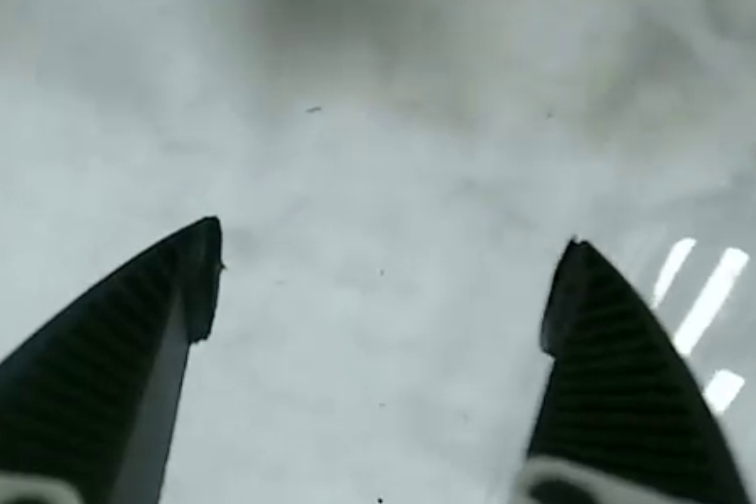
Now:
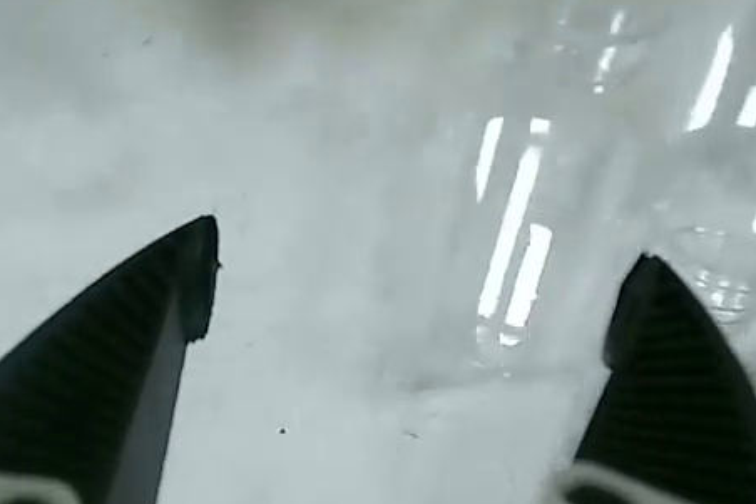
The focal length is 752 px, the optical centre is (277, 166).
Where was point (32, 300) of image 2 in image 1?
hidden
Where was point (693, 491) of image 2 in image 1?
on the gripper
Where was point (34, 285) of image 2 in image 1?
hidden
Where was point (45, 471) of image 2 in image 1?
on the gripper
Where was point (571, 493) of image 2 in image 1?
on the gripper
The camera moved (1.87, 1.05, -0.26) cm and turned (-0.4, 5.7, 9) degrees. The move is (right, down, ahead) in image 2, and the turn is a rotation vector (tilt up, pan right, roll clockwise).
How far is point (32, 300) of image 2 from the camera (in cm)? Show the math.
Match in image 1: hidden, so can't triangulate
Estimated depth: about 17.3 cm
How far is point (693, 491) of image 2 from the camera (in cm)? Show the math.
Match in image 1: it moves with the camera, so can't triangulate
Estimated depth: about 7.8 cm
